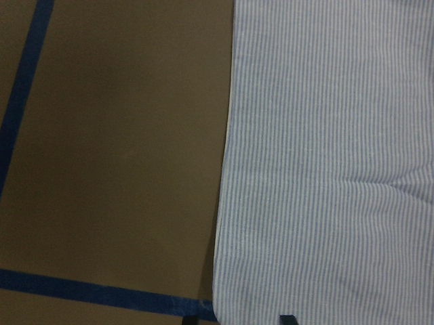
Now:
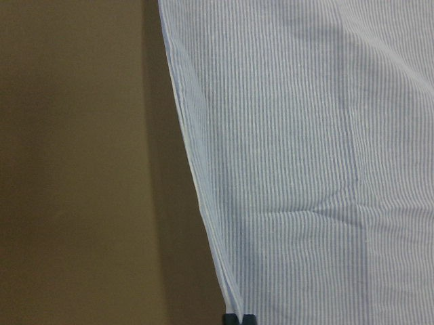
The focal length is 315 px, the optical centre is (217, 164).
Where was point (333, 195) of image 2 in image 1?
[414, 170]
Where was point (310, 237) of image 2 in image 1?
[386, 211]
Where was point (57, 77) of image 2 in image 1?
[138, 14]
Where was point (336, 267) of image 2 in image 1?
[409, 247]
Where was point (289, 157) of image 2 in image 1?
[371, 125]
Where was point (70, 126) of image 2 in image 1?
[147, 66]
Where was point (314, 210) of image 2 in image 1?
[393, 184]
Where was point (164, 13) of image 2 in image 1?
out of view
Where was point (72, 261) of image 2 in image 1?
[137, 204]
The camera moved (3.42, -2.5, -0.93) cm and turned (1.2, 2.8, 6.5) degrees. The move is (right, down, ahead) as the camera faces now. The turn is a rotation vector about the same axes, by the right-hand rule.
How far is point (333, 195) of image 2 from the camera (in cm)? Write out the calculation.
Same point in image 1: (414, 170)
Lens distortion: small
Without the rotation = (414, 170) rotated by (-1.2, -2.8, -6.5) degrees = (393, 155)
Disparity in x = 393 - 333 = 60 px
Pixels from centre = 393 - 217 = 176 px
Depth = (focal length * move right - pixels from centre * move ahead) / disparity = (315 * 3.42 - 176 * (-0.93)) / 60 = (1077.3 - (-163.68)) / 60 = 1240.98 / 60 = 20.7 cm
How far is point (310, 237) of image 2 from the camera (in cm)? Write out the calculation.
Same point in image 1: (386, 211)
Lens distortion: small
Without the rotation = (386, 211) rotated by (-1.2, -2.8, -6.5) degrees = (372, 198)
Disparity in x = 372 - 310 = 62 px
Pixels from centre = 372 - 217 = 155 px
Depth = (focal length * move right - pixels from centre * move ahead) / disparity = (315 * 3.42 - 155 * (-0.93)) / 62 = (1077.3 - (-144.15)) / 62 = 1221.45 / 62 = 19.7 cm
